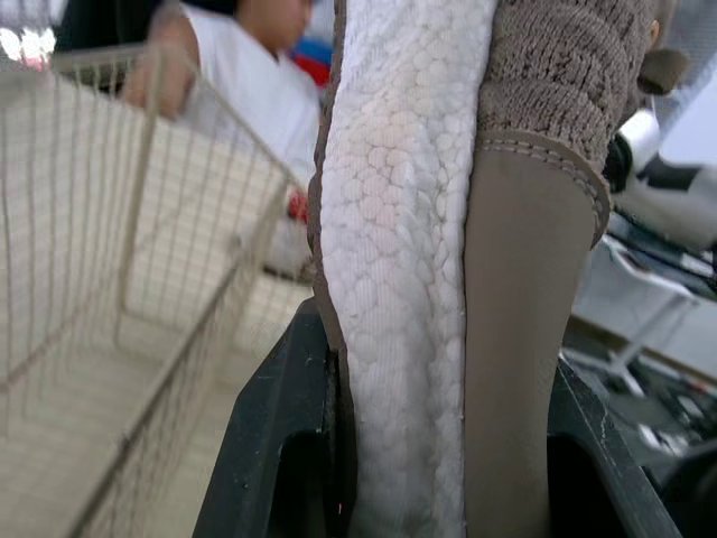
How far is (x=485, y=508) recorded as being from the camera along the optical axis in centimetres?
5.7

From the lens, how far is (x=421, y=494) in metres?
0.060

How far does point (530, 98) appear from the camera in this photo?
0.217 ft

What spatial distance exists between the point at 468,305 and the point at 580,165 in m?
0.026

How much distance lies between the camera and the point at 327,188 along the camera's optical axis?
0.222 ft

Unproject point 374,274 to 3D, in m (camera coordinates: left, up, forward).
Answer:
(-0.002, -0.001, 0.062)

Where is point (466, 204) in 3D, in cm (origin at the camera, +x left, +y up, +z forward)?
(-1.6, 0.9, 6.4)

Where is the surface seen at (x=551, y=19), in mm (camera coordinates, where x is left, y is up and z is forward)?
(-31, 40, 69)

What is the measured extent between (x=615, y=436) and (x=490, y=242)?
0.032m

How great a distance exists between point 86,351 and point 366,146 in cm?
33.9

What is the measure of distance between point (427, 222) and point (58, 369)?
13.41 inches

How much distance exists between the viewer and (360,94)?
2.88 inches

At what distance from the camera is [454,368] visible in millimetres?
60

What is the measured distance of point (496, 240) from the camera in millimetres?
61

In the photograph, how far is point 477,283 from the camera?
0.199 feet

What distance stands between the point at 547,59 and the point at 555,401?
2.05 inches

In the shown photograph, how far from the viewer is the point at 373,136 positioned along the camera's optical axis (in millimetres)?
68
